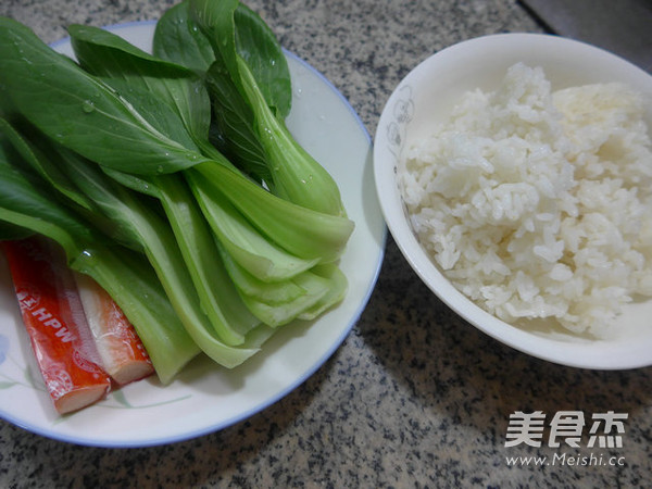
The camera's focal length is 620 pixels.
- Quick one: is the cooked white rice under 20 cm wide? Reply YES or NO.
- YES
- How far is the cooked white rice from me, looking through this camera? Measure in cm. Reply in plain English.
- Approximately 26.1 cm.
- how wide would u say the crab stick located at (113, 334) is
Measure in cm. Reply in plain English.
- Something like 1.7 cm.
